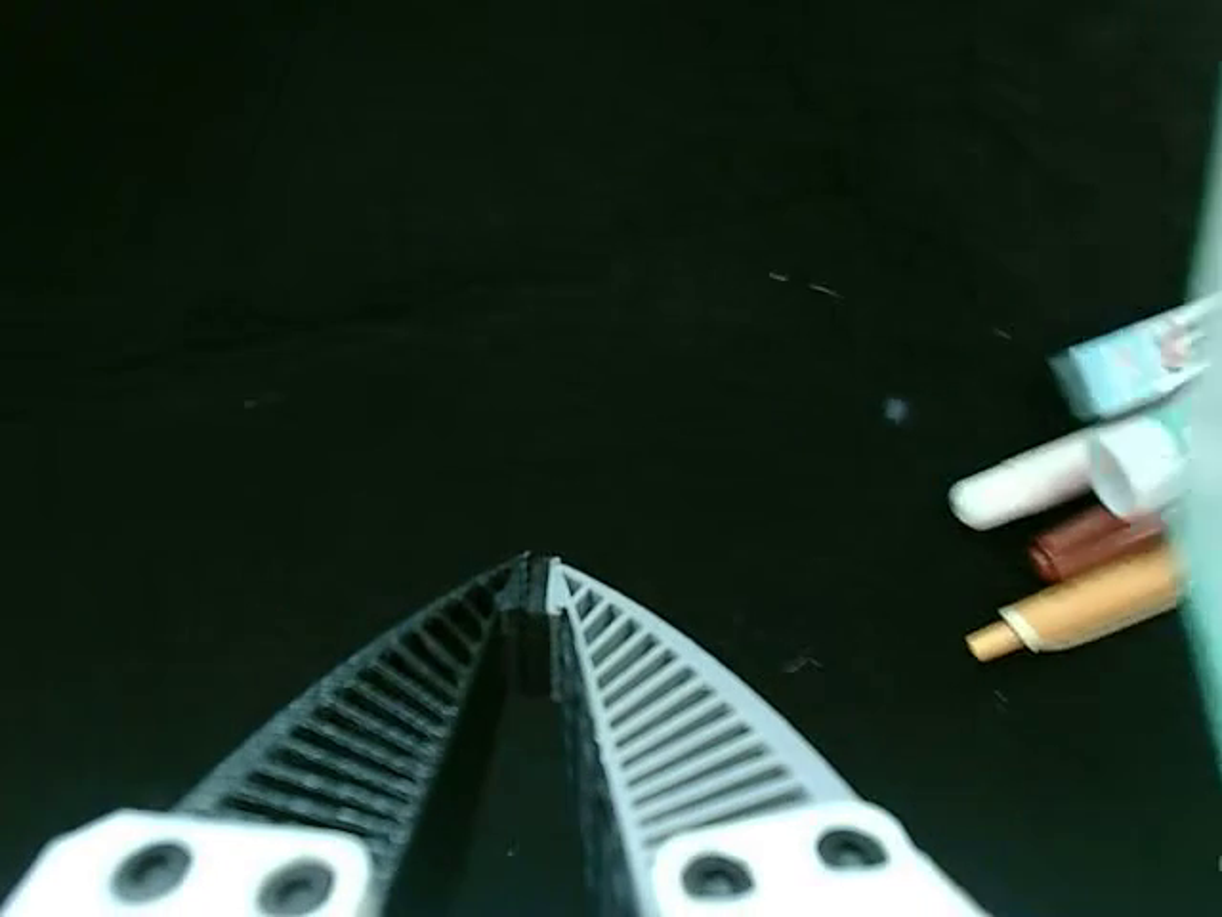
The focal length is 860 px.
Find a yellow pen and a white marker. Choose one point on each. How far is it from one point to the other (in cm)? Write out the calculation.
Yellow pen: at (1081, 602), depth ≈ 20.5 cm
White marker: at (1041, 480), depth ≈ 20.9 cm
Gap across the image ≈ 3.0 cm
Depth gap = 20.9 − 20.5 = 0.4 cm
Distance = √(gap across the image² + depth gap²) = √(3.0² + 0.4²) = 3.0 cm
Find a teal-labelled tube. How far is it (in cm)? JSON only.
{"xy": [1133, 358], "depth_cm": 20.7}
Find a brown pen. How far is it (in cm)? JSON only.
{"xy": [1096, 543], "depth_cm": 20.5}
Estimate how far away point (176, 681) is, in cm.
25.9
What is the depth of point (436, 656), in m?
0.109
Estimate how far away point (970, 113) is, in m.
0.228
